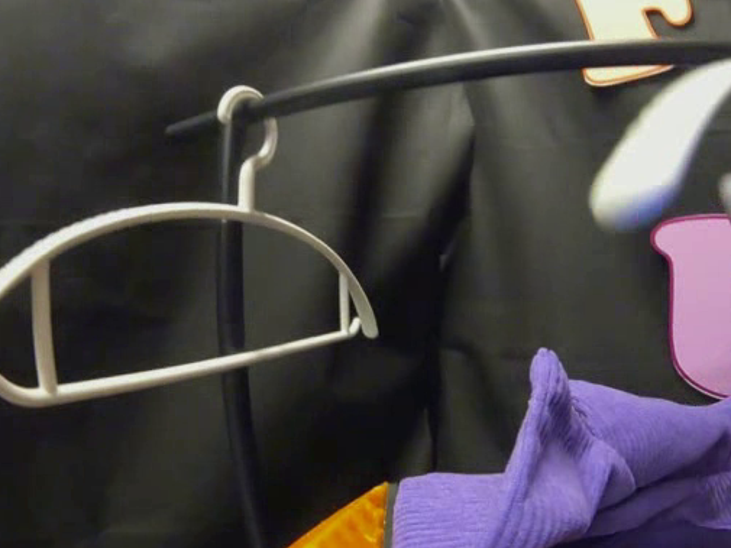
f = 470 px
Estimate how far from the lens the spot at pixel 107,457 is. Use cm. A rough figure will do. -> Depth: 36 cm.
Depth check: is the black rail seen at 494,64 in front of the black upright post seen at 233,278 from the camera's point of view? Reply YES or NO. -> YES
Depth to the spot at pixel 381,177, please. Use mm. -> It's about 621 mm away.
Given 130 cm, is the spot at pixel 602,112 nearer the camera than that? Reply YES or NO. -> YES
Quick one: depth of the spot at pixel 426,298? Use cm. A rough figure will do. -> The spot at pixel 426,298 sits about 68 cm away.
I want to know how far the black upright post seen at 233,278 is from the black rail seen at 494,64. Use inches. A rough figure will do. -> Estimated: 8 in.
